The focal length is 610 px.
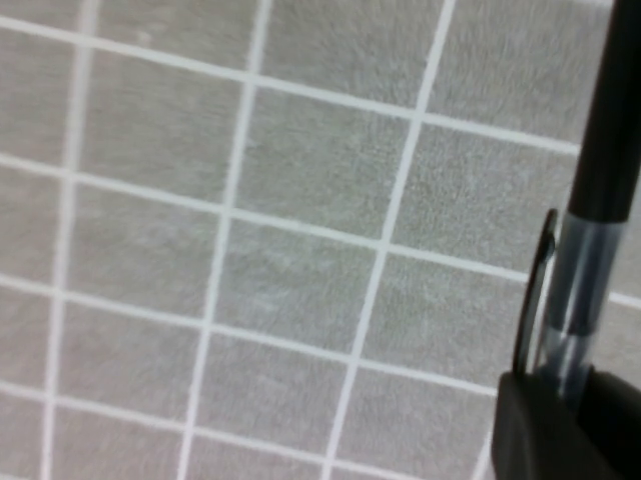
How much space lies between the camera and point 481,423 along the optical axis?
0.646 ft

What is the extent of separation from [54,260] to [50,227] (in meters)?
0.011

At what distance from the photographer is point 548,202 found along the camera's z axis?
0.176 meters

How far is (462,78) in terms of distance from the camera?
0.170 m

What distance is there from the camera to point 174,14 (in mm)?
173

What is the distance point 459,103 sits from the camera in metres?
0.172

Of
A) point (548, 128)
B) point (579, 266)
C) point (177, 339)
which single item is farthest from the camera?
point (177, 339)

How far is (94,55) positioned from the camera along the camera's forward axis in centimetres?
17.8

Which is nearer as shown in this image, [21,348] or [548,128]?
[548,128]

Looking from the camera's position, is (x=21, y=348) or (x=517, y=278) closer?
(x=517, y=278)

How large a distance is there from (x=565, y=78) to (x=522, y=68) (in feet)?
0.039

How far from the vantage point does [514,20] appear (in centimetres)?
16.5

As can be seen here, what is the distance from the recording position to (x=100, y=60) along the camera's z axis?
178 mm

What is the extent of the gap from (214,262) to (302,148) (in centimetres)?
4.5

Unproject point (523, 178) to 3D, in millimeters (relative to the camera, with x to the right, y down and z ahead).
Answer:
(59, -21, 175)

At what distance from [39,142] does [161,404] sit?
0.305ft

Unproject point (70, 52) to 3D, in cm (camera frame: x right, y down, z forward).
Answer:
(-7.2, -5.9, 17.9)

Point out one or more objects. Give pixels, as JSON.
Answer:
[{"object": "dark clip", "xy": [531, 296]}]
